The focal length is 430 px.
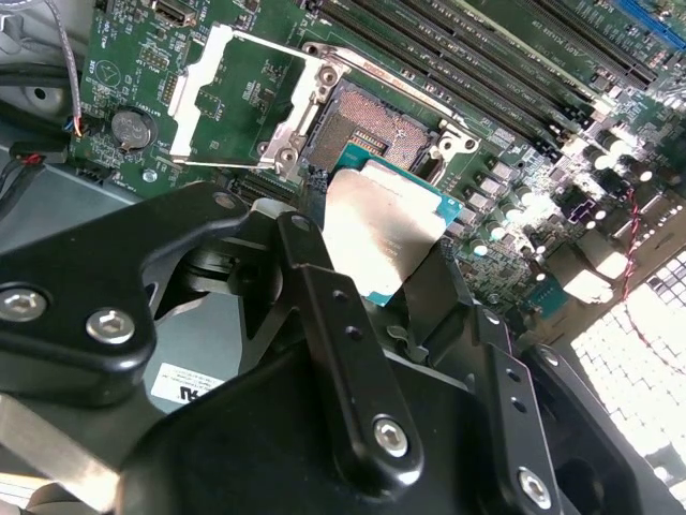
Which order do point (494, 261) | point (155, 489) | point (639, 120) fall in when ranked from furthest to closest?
point (494, 261) > point (639, 120) > point (155, 489)

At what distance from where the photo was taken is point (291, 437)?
63mm

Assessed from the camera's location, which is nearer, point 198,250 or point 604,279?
point 198,250

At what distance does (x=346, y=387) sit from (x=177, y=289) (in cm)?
5.4

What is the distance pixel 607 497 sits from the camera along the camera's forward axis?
3.39 inches

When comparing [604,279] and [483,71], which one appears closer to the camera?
[483,71]

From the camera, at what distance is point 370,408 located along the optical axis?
6.5 cm

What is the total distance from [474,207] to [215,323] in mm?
154

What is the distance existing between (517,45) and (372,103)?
0.07 m

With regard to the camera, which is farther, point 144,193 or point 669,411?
point 144,193

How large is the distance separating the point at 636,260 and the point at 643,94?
89 millimetres

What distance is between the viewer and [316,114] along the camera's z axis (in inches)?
8.48

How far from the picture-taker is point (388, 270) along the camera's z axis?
0.16 m

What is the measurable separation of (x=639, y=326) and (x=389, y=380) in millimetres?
215

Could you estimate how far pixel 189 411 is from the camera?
6.1cm

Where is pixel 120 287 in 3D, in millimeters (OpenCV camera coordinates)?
(-36, 5, 69)

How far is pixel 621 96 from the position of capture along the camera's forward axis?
0.21 meters

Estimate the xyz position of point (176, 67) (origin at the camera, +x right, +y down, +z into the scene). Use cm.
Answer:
(-8.2, -9.3, 20.7)

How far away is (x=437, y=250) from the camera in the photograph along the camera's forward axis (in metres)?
0.15

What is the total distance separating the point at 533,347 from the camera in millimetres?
117

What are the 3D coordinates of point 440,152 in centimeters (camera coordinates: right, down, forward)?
(5.2, -5.4, 22.6)

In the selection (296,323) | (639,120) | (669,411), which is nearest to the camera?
(296,323)

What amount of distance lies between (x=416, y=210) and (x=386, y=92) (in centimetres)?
9.3
